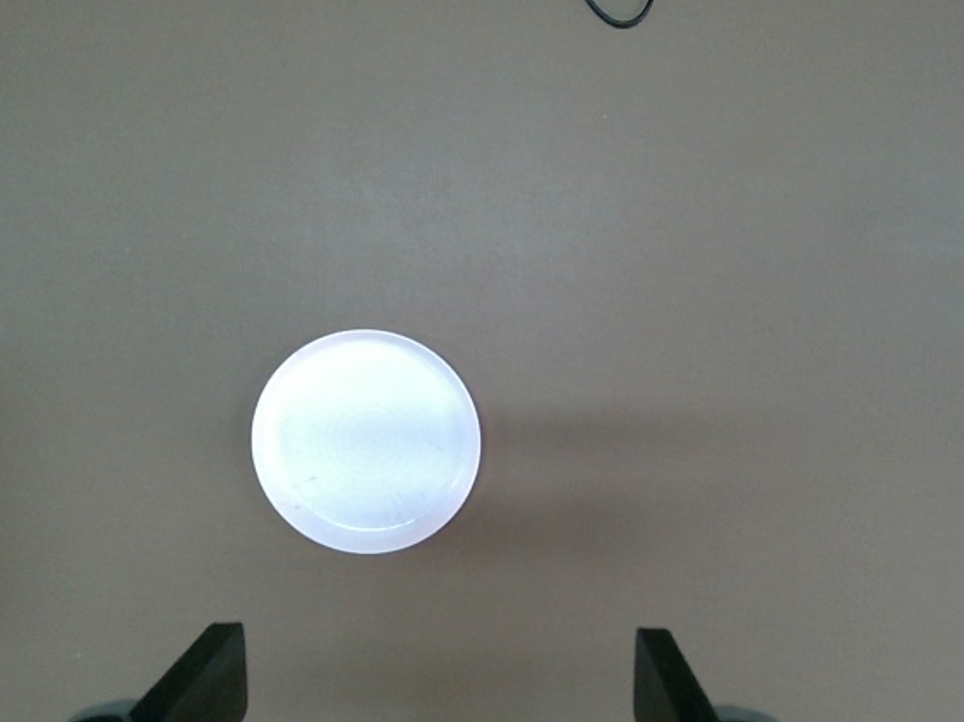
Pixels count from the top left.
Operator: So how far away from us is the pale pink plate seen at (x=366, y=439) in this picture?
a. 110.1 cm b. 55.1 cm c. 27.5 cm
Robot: b
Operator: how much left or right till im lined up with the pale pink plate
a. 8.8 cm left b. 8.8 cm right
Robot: a
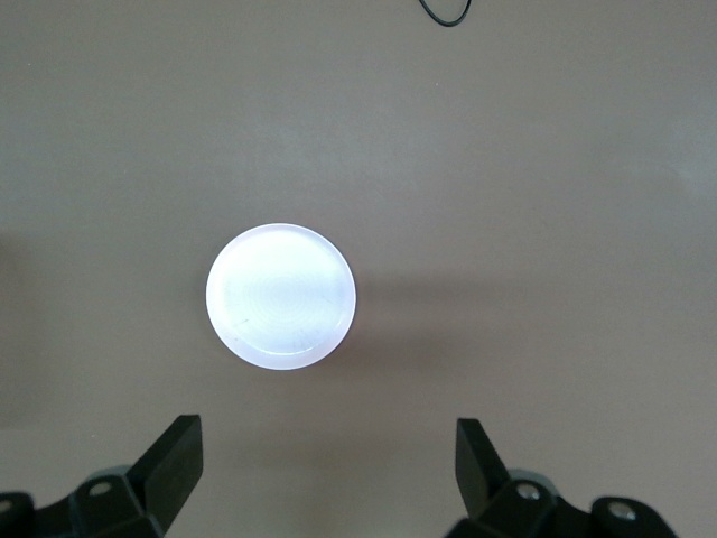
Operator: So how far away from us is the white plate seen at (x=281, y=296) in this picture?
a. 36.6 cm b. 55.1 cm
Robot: b
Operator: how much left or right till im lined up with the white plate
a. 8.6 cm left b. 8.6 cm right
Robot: a
